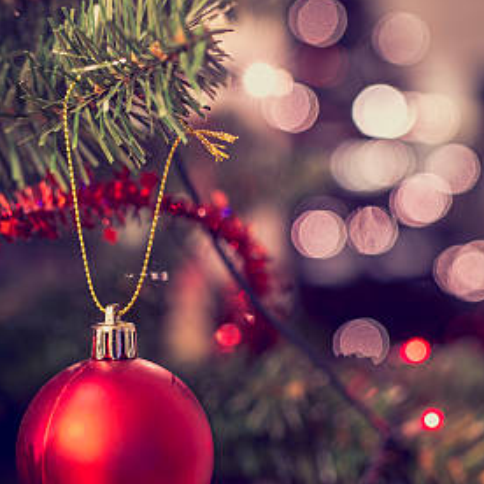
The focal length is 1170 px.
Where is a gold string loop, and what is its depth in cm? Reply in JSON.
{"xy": [158, 204], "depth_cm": 26.0}
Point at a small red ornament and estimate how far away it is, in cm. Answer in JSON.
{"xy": [114, 449], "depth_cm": 24.4}
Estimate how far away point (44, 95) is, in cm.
25.7
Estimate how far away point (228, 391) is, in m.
0.377
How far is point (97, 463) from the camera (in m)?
0.244
